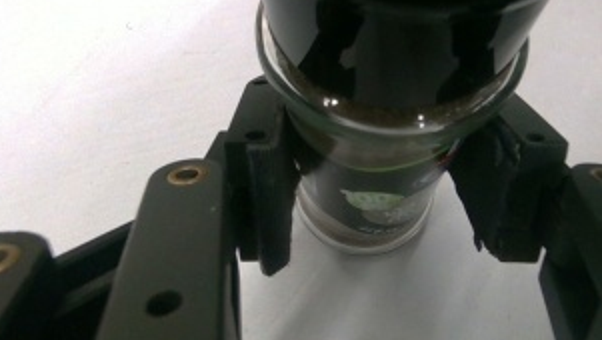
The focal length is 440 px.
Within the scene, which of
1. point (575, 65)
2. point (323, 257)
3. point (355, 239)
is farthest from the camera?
point (575, 65)

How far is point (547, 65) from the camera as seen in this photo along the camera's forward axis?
0.15 m

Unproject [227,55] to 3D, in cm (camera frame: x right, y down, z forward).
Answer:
(-2.7, -4.3, 16.2)

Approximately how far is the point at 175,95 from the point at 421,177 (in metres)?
0.11

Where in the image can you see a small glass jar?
(371, 195)

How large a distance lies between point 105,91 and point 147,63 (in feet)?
0.06

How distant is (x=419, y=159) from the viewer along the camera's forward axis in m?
0.06

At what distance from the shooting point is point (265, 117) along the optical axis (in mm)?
73

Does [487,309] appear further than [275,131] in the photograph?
Yes

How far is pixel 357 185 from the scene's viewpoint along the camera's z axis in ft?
0.24

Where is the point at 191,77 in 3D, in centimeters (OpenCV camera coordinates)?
(-3.9, -3.4, 15.9)

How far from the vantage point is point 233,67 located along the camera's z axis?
160 mm

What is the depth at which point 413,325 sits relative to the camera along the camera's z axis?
0.12 meters

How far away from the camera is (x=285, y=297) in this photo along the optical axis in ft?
0.41

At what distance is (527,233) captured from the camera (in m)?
0.06

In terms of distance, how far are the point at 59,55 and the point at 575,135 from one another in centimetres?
18.6

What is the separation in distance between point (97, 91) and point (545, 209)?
5.87 inches

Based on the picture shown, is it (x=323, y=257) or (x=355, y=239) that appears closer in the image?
(x=355, y=239)
